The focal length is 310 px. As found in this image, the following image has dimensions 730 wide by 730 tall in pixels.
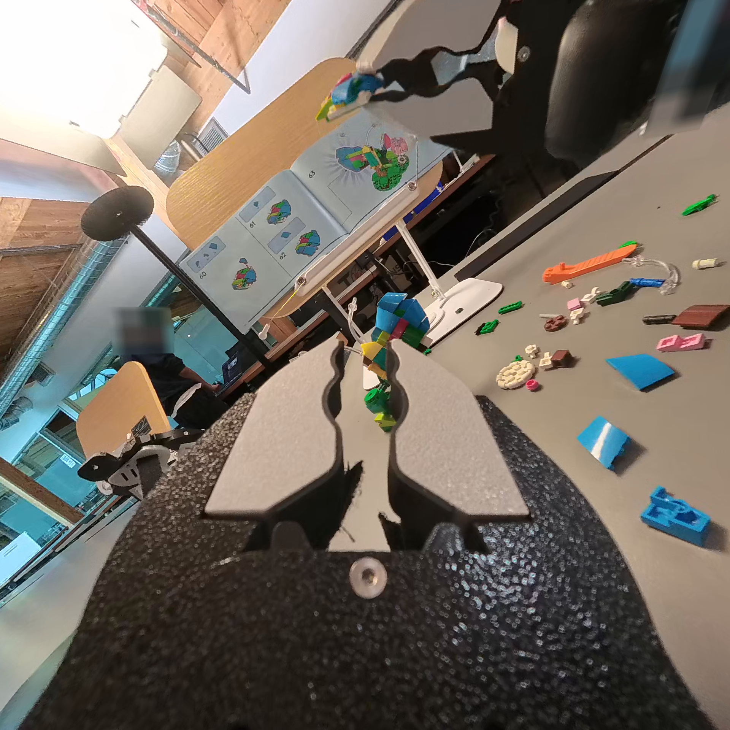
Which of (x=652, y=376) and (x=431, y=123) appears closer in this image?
(x=652, y=376)

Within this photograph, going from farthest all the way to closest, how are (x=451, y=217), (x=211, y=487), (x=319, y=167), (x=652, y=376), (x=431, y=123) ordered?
(x=451, y=217), (x=319, y=167), (x=431, y=123), (x=652, y=376), (x=211, y=487)

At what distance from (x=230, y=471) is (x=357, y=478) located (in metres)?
0.213

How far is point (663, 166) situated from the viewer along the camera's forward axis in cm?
34.7

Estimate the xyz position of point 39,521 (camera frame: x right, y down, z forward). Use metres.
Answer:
(-4.889, 2.352, 4.603)

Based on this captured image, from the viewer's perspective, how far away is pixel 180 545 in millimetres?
57

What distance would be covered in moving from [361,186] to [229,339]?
4.623m

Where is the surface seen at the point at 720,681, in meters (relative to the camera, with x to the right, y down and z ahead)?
(0.092, 0.082, 0.079)

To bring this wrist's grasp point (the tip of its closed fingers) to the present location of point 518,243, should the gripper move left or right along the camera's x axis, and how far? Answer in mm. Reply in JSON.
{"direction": "right", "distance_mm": 245}

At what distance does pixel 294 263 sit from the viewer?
1.302ft

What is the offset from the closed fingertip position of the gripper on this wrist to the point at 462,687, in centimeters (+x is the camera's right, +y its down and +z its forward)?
(1.2, 5.1, -10.4)

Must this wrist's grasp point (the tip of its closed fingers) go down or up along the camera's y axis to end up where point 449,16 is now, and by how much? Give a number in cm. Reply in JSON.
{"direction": "up", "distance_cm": 17.4}

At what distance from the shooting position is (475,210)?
5.163 ft

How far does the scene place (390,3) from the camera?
2.841 m

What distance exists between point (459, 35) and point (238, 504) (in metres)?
0.242

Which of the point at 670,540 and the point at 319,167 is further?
the point at 319,167

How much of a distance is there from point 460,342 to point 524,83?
0.727ft

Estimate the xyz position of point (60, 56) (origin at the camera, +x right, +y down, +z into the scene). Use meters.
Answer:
(-0.441, -0.447, 0.444)

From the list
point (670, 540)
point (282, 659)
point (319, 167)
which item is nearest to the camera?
point (282, 659)

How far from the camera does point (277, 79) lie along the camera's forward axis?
314.9cm

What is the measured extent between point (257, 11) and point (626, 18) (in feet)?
14.586

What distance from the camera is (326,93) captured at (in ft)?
1.379

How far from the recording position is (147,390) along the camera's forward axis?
70.8 centimetres

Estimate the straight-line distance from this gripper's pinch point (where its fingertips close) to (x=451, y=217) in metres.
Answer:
1.671

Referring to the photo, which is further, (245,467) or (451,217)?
(451,217)

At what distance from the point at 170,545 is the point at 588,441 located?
170mm

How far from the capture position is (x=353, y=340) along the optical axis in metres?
0.733
